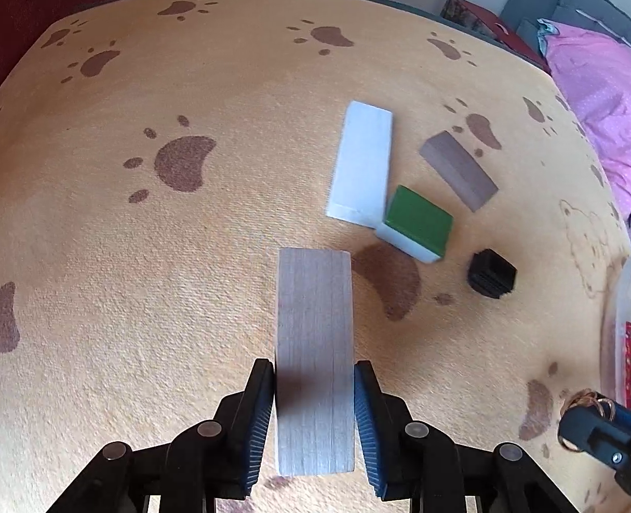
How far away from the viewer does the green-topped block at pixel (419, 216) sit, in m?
0.17 meters

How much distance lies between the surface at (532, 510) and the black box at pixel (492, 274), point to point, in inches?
6 inches

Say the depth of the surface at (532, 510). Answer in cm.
4 centimeters

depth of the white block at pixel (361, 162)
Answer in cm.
18 centimeters

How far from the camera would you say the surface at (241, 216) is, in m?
0.17 meters

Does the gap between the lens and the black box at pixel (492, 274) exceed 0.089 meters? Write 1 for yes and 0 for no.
1

